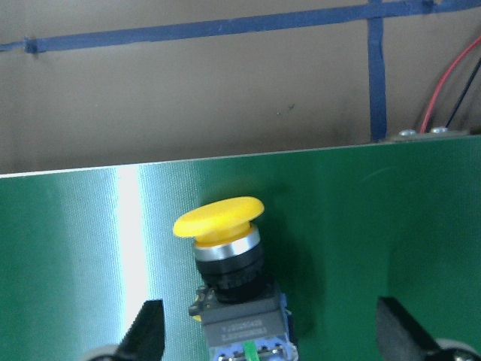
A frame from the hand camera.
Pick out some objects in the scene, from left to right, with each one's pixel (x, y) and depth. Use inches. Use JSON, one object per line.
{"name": "yellow push button switch", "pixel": [225, 221], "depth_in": 5.8}
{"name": "green conveyor belt", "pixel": [341, 229], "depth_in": 6.5}

